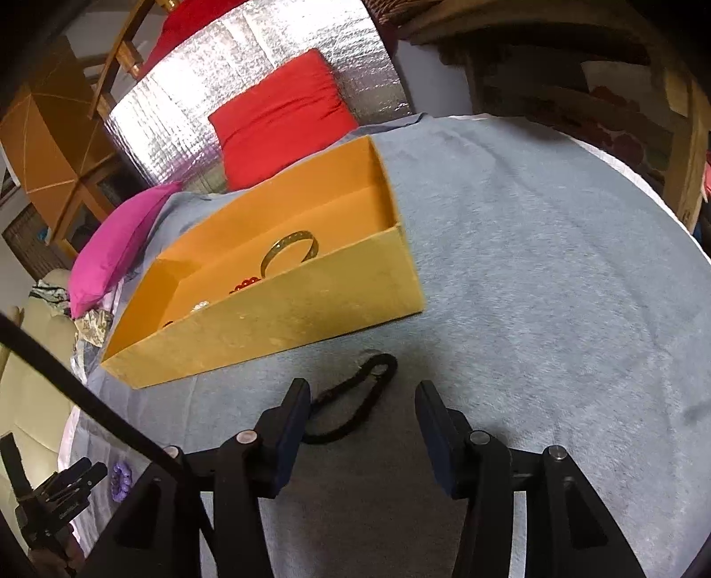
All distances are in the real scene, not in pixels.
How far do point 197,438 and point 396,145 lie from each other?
439 mm

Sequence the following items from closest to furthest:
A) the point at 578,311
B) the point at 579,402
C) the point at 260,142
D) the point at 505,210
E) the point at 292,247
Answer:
the point at 579,402 < the point at 578,311 < the point at 505,210 < the point at 292,247 < the point at 260,142

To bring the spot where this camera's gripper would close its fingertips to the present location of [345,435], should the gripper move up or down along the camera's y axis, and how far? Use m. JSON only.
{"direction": "down", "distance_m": 0.028}

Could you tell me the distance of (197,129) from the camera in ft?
2.158

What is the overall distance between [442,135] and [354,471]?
39.3cm

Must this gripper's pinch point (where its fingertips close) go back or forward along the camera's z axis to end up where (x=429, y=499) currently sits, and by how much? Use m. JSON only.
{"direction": "back", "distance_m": 0.029}

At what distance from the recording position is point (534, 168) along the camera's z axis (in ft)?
0.680

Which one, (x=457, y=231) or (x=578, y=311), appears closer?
(x=578, y=311)

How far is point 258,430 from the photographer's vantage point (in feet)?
0.270

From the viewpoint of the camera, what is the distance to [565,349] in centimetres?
11.3

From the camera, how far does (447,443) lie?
0.076m

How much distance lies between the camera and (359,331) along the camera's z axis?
0.572 feet

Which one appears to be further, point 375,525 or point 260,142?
point 260,142

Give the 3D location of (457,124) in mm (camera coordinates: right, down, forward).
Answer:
(150, -290, 326)

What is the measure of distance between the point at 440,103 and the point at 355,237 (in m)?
0.839

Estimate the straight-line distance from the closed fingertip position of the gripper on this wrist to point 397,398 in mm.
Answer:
23

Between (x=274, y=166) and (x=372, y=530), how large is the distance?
2.396 feet

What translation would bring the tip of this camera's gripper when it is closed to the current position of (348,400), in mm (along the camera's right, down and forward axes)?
(-8, 13, 19)

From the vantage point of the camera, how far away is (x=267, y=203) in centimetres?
29.6

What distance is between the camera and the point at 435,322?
158 mm

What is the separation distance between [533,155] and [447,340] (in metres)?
0.253

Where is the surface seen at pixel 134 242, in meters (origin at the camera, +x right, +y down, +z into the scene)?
(-0.518, -0.162, 0.453)

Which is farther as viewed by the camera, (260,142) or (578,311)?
(260,142)

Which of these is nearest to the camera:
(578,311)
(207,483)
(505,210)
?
(207,483)

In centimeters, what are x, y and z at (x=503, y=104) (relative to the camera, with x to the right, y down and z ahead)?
(45.4, -66.1, 58.3)

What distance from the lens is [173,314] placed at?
0.316 m

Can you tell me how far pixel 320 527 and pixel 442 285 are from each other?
6.30 inches
